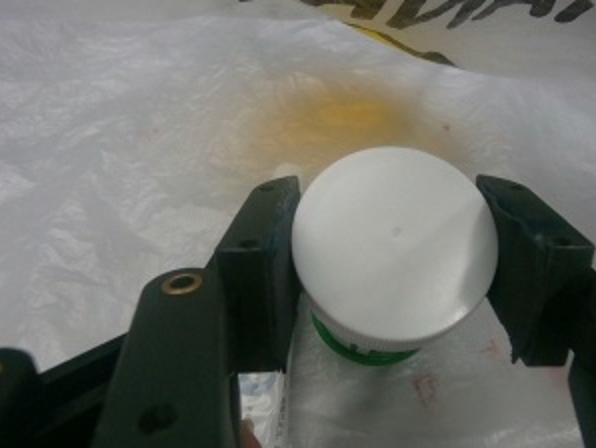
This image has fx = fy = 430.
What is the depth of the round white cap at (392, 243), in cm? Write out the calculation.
Real size ≈ 4.6 cm
Edge pixels: (349, 156), (438, 334)
Size in pixels = √((438 − 349)² + (334 − 156)²) = 199 px
Depth = focal length × real size ÷ size in pixels = 430 × 4.6 ÷ 199 = 9.9 cm
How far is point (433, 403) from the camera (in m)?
0.132
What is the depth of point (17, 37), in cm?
21.0
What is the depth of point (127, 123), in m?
0.189
